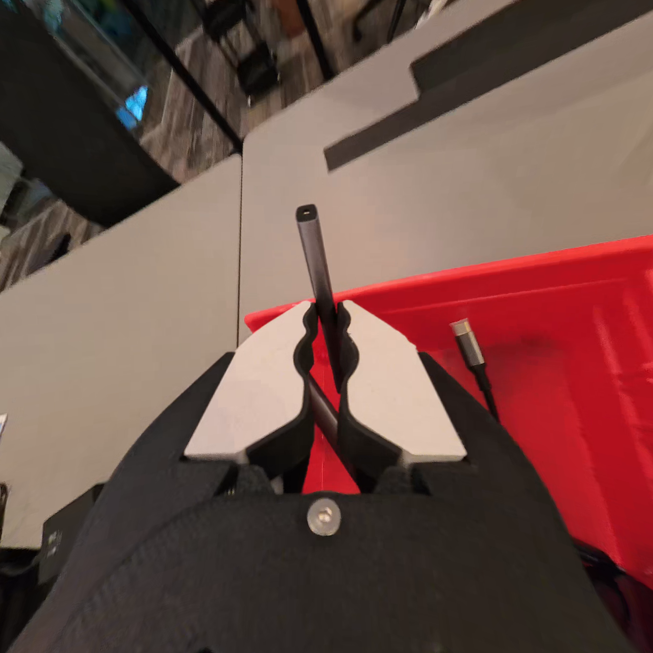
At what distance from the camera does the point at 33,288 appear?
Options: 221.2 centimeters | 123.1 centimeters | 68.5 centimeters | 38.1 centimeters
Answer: 68.5 centimeters
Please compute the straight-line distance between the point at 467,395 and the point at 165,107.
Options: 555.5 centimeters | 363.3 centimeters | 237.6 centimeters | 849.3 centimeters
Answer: 363.3 centimeters
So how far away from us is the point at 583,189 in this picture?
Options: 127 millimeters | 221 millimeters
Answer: 221 millimeters
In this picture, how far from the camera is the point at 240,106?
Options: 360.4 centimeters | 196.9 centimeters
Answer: 196.9 centimeters
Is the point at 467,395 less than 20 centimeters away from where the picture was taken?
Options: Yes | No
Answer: Yes
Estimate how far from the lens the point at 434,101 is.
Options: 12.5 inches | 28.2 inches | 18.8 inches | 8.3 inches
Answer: 12.5 inches
